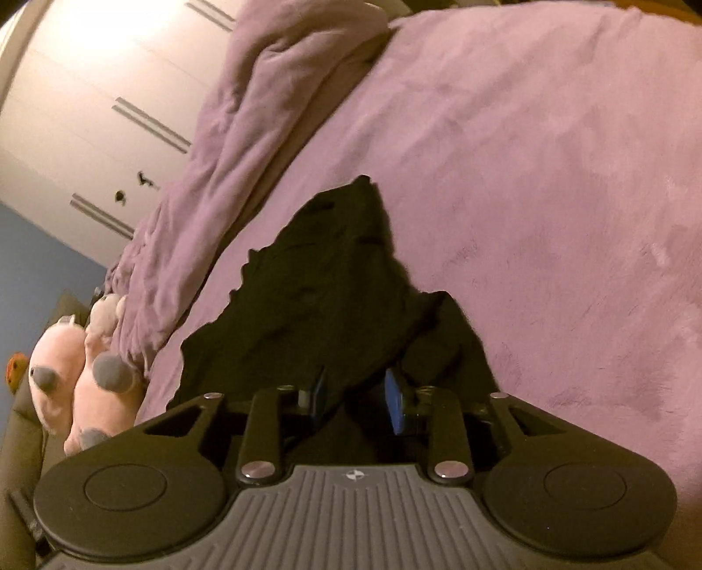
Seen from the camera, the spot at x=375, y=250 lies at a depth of 20.1 centimeters.
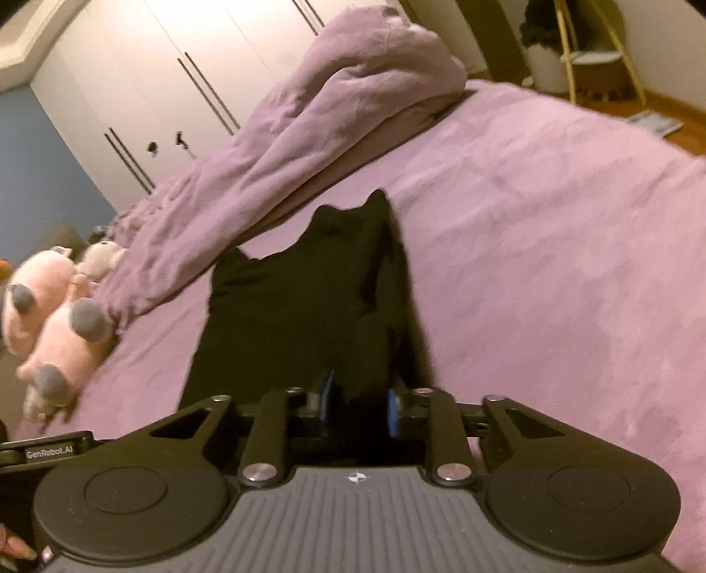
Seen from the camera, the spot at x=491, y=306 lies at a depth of 19.1 centimeters.
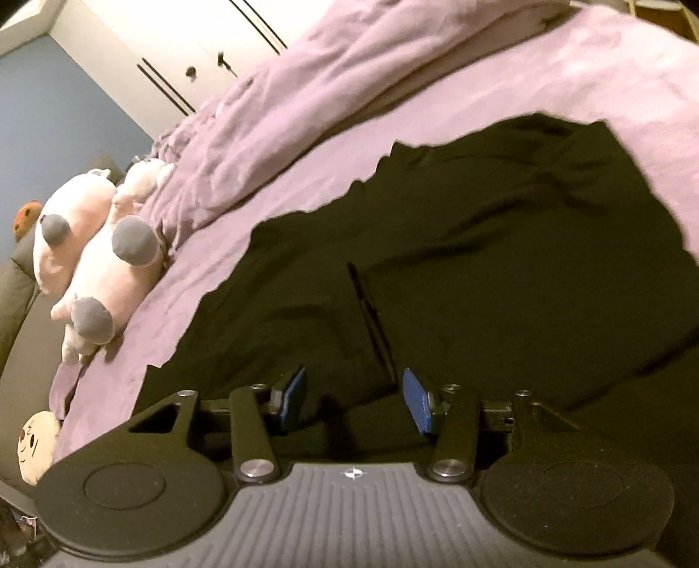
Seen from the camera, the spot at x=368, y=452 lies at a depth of 12.9 centimeters.
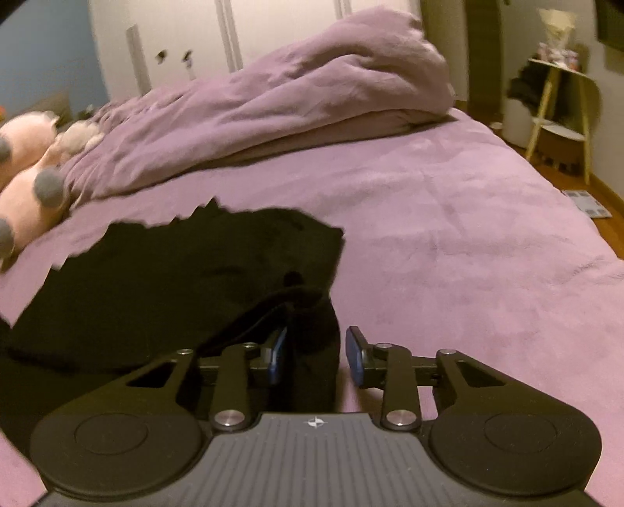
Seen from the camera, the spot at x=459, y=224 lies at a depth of 25.4 centimeters.
